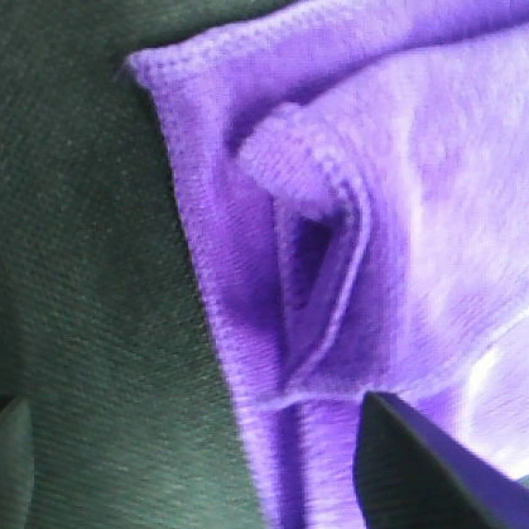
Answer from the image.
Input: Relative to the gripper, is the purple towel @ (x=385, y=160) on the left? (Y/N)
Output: N
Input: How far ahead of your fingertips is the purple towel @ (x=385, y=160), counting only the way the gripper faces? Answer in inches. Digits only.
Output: 1.3
